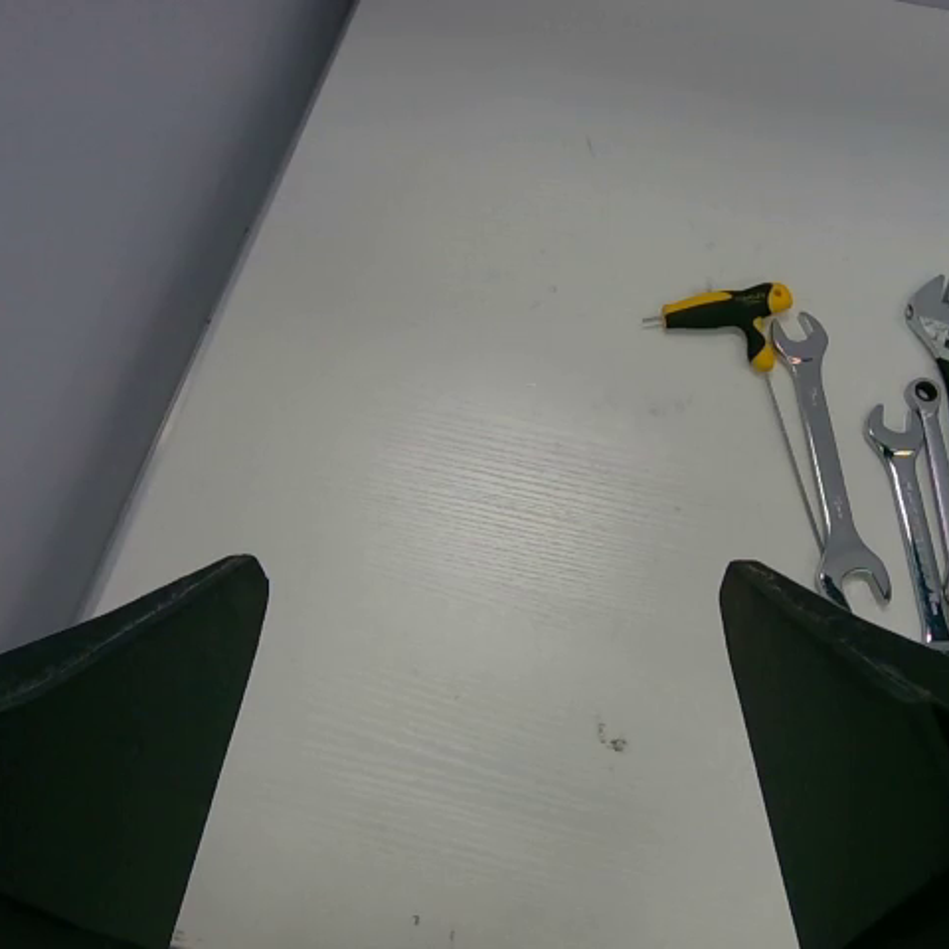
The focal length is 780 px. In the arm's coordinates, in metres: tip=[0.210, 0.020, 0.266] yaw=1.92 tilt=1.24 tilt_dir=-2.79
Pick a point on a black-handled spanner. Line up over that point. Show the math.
Black-handled spanner: pixel (938, 311)
Spot straight below the gripper: (509, 701)
Gap right in the picture ≈ 0.252 m
Gap up in the picture ≈ 0.225 m
Picture right, in the arm's axes = (cos(yaw), sin(yaw)) = (cos(1.92), sin(1.92)) = (-0.342, 0.940)
Picture up, in the arm's axes = (-sin(yaw), cos(yaw)) = (-0.940, -0.342)
Move = gap right * picture right + gap up * picture up = 0.252 * (-0.342, 0.940) + 0.225 * (-0.940, -0.342) = (-0.298, 0.160) m
New position = tip + move = (0.210, 0.020) + (-0.298, 0.160) = (-0.088, 0.180) m
Distance to move = sqrt((-0.298)^2 + 0.160^2) = 0.338 m
Already lined up (within 0.02 m)? 0.338 >= 0.02, so no
